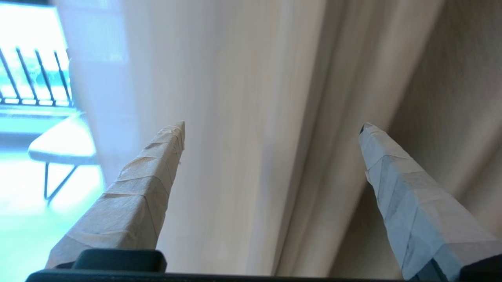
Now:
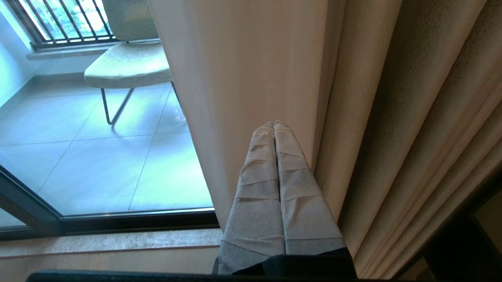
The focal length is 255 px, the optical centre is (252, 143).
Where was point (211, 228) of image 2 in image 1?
out of view
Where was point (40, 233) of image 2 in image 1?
out of view
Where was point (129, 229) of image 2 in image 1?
out of view
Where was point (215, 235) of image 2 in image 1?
out of view
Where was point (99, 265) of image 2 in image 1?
out of view
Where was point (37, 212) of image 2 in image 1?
out of view
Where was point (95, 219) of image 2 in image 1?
out of view
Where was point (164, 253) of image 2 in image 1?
out of view
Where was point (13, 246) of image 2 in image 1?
out of view
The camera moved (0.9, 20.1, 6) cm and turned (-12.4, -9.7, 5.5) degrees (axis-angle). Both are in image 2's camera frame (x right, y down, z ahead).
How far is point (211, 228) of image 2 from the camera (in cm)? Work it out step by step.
In image 1: out of view, so can't triangulate
Depth by eye ≈ 115.7 cm
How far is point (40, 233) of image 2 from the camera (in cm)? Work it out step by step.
In image 1: out of view, so can't triangulate
Depth by eye ≈ 114.3 cm
